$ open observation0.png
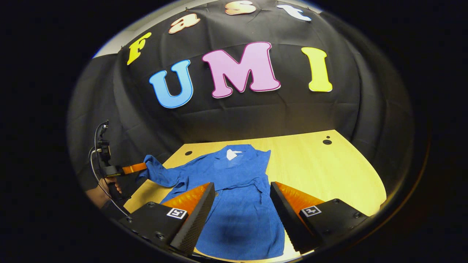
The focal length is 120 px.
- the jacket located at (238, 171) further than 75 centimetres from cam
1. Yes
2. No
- 2.
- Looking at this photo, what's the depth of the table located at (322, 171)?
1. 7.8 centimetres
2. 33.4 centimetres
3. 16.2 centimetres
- 2.
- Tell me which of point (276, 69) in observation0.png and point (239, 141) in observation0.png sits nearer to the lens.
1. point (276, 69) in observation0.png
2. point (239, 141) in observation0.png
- 1.
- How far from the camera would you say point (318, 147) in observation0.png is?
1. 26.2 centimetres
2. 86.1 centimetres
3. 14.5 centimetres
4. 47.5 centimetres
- 4.
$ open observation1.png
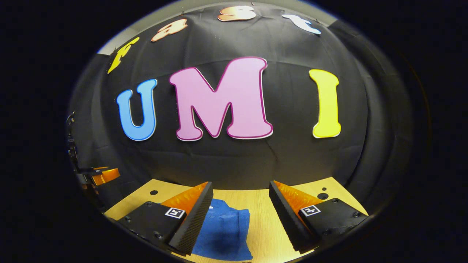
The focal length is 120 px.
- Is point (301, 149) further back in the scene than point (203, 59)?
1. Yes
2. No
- 1.
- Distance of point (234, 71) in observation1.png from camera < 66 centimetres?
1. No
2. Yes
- 2.
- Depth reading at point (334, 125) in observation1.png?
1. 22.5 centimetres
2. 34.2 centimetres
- 2.
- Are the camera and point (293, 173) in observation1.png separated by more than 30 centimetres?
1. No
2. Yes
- 2.
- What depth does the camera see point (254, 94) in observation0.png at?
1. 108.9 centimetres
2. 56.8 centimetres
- 2.
